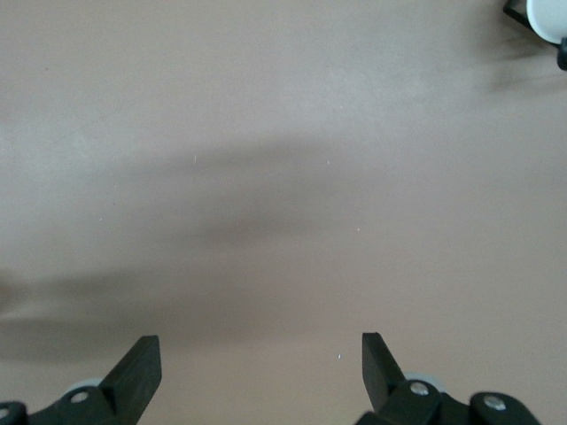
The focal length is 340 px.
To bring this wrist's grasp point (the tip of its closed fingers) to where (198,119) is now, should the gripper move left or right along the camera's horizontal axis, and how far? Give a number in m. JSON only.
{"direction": "left", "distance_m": 0.114}

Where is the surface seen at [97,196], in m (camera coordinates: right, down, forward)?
(-0.290, -0.028, 0.526)

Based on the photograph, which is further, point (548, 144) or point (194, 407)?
point (194, 407)

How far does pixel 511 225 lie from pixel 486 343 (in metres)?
0.200

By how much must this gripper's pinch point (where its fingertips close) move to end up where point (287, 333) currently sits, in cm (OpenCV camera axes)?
(1.4, 13.8, 40.3)

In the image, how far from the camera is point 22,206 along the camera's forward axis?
21.17 inches

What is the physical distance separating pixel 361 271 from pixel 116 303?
0.408 meters

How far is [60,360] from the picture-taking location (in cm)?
61.0

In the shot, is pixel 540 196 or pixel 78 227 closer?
pixel 540 196

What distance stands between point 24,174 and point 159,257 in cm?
24.2

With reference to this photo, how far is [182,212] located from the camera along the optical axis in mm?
525

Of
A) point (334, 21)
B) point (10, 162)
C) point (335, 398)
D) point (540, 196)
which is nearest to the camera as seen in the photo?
point (334, 21)

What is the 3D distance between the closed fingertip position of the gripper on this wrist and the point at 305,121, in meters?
0.369

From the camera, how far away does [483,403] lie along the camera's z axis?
0.095 meters

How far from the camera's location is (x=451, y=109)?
0.462m

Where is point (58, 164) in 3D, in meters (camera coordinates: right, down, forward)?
(-0.345, -0.076, 0.517)

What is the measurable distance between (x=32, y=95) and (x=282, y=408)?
643mm

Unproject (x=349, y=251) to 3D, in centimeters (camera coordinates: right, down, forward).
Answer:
(9.7, 5.7, 52.3)

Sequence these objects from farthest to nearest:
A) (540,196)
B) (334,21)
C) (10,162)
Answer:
(10,162), (540,196), (334,21)

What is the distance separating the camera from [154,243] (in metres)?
0.541

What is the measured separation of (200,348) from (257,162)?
1.098ft

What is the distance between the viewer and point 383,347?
133mm

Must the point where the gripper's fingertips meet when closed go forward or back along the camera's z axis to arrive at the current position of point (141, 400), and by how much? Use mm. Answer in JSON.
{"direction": "back", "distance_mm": 35}

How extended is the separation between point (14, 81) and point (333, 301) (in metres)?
0.575

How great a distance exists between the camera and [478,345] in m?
0.550

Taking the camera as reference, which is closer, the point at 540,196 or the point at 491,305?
the point at 540,196

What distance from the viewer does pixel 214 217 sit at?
52.3 centimetres
